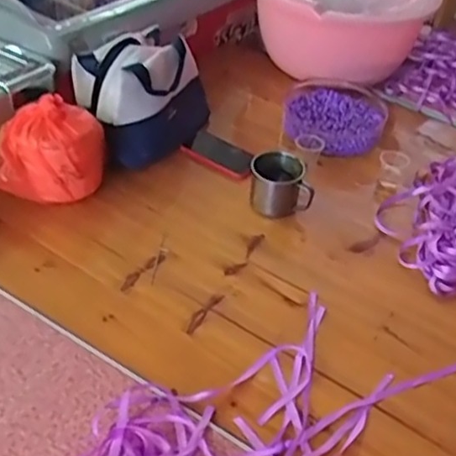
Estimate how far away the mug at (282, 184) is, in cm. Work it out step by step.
Edges: (280, 150), (280, 218)
Physical size ≈ 11.1 cm
Size in the image = 218 - 150 = 68 px
Focal length ≈ 650 px
Depth = focal length * physical size / size in the image = 650 * 11.1 / 68 = 106.1 cm
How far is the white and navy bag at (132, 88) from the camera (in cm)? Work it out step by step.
Edges: (116, 37), (165, 156)
Physical size ≈ 22.6 cm
Size in the image = sqrt((165 - 116)^2 + (156 - 37)^2) = 129 px
Depth = focal length * physical size / size in the image = 650 * 22.6 / 129 = 113.9 cm
